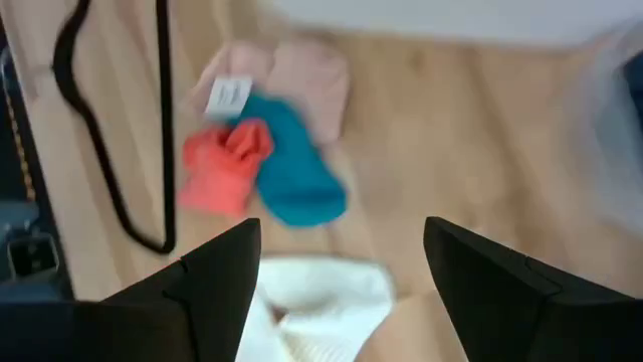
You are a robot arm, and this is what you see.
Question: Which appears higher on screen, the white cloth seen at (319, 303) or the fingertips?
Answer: the fingertips

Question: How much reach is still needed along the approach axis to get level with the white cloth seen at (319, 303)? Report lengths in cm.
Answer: about 15.5cm

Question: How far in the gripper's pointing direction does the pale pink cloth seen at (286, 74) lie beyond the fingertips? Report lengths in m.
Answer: about 0.241m

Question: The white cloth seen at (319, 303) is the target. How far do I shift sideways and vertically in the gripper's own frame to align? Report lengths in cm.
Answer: 1.1cm to the left and 16.2cm down

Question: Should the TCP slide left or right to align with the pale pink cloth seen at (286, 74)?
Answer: left

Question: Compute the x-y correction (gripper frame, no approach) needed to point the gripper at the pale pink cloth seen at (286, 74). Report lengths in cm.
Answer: 4.4cm to the left and 4.1cm up

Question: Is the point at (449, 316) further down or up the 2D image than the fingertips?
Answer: down

